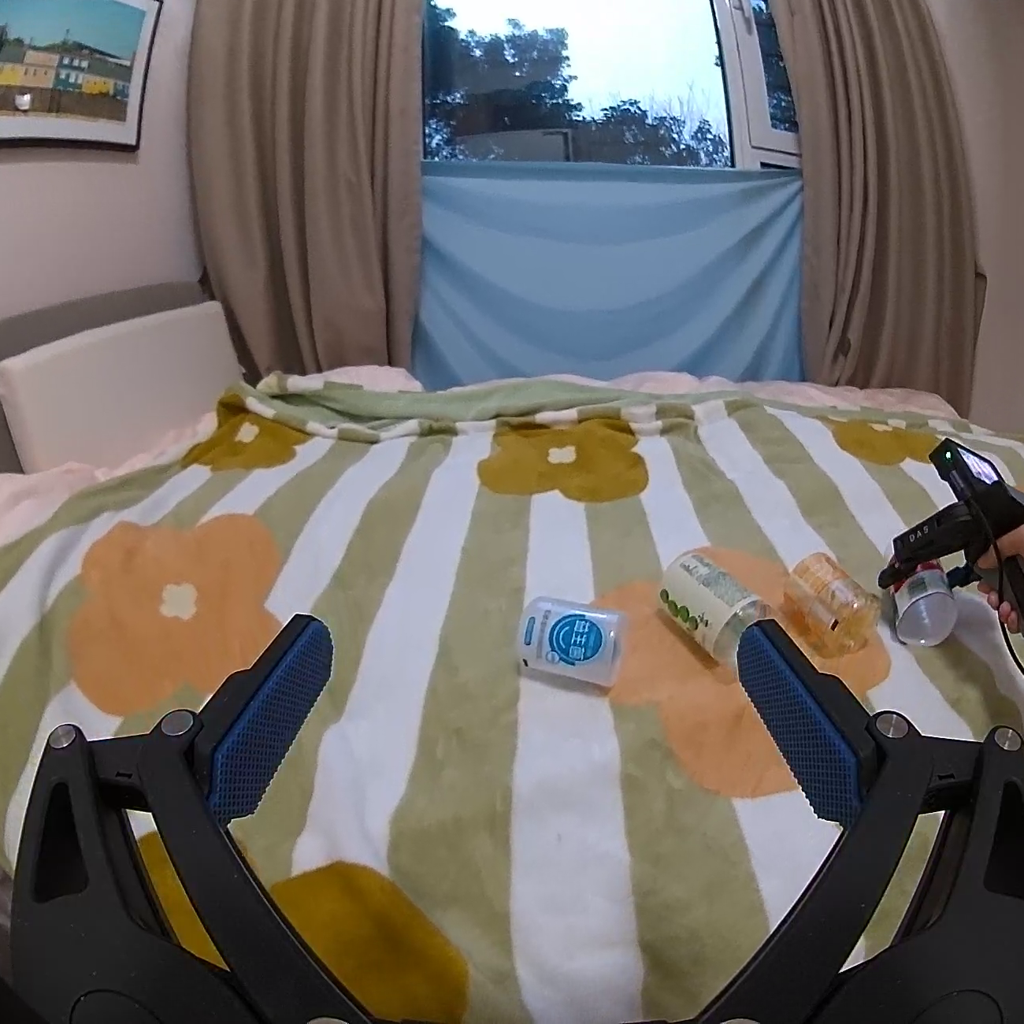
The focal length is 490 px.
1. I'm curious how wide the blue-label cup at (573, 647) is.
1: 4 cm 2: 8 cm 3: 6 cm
2
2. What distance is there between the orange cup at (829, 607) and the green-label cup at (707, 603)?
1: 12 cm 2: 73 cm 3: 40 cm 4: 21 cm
1
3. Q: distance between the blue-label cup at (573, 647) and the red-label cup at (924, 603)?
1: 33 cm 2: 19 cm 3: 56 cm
1
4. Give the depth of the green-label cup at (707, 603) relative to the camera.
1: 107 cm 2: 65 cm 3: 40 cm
3
